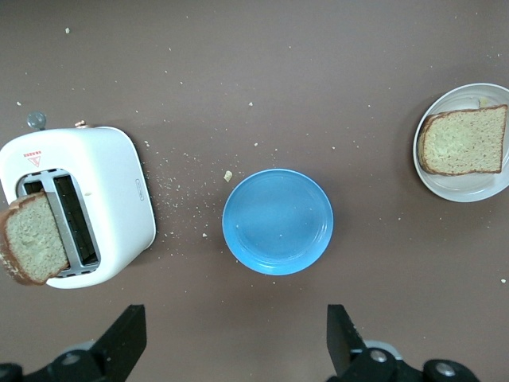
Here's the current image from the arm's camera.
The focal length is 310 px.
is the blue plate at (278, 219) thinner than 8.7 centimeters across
no
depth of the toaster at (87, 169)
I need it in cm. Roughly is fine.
Depth: 40 centimeters.
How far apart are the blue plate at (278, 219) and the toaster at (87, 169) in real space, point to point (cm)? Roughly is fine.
Straight line: 32 centimeters.
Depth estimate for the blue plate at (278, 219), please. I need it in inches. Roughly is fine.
Somewhere near 22 inches.
